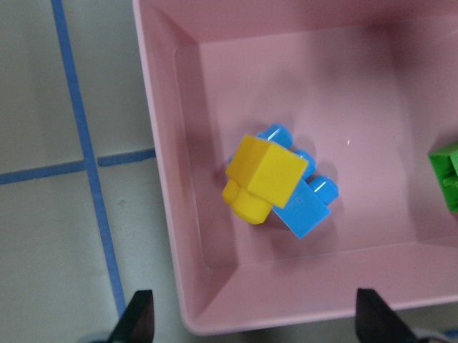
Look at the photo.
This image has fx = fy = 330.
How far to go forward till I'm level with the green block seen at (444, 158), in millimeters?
That'd be 185 millimeters.
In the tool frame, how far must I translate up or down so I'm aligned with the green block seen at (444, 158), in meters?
It's 0.052 meters up in the gripper's frame.
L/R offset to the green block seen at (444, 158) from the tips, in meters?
Something like 0.207 meters to the right.
